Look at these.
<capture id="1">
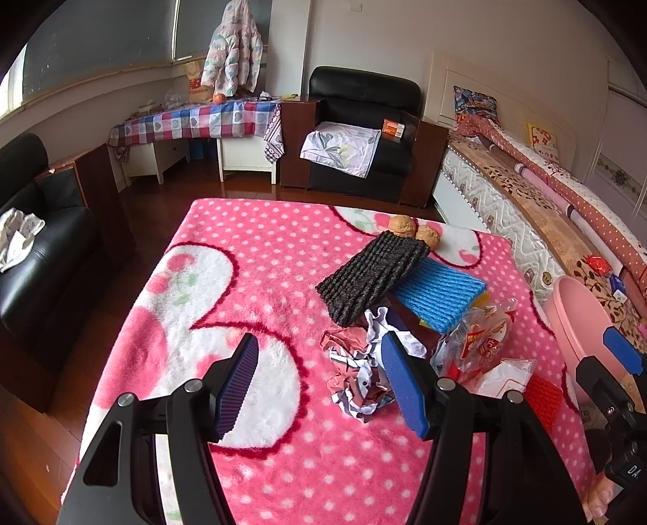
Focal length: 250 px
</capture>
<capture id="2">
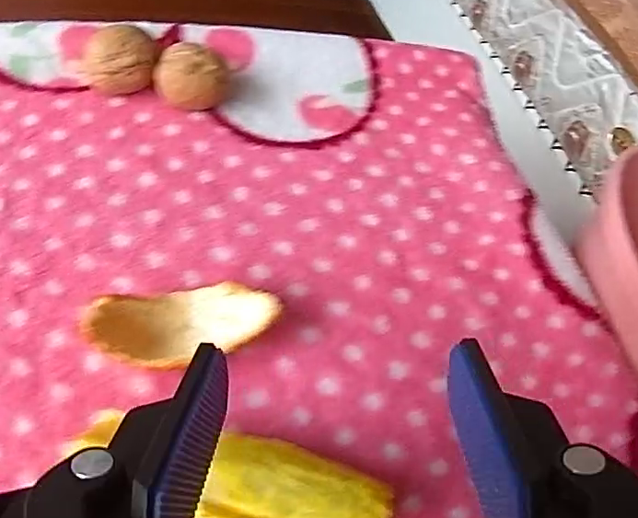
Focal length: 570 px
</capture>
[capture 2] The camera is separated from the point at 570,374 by twenty-three centimetres.
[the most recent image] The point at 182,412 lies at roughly nine centimetres from the camera.
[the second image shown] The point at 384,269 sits twenty-five centimetres from the camera.
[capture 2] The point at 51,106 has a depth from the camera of twenty-five centimetres.
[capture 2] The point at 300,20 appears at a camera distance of one hundred twenty-six centimetres.
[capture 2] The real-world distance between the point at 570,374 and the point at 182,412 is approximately nineteen centimetres.
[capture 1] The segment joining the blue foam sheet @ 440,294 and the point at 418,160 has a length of one hundred twenty-nine centimetres.
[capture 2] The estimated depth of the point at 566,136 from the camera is sixty-eight centimetres.
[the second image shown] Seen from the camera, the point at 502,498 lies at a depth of eight centimetres.
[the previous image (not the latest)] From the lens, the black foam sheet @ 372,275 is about eighteen centimetres away.
